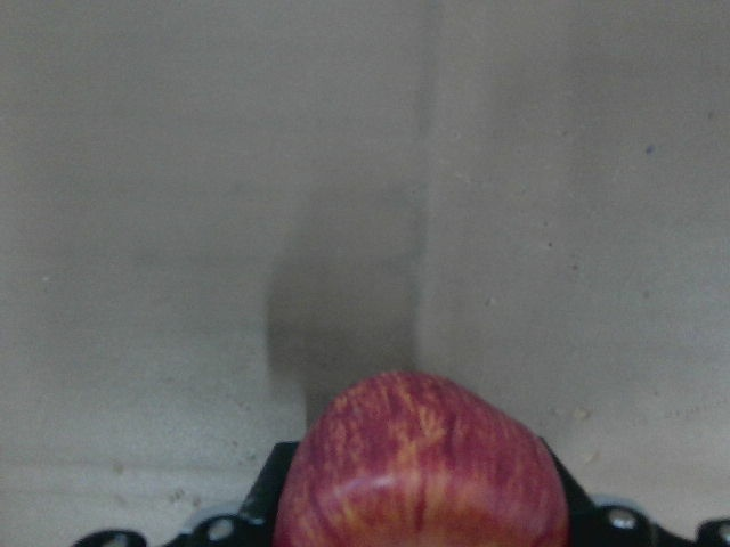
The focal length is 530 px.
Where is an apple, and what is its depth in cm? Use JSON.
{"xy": [408, 462], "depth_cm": 10.1}
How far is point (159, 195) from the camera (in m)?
0.145
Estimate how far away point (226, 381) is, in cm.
15.3
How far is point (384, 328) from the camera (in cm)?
15.1
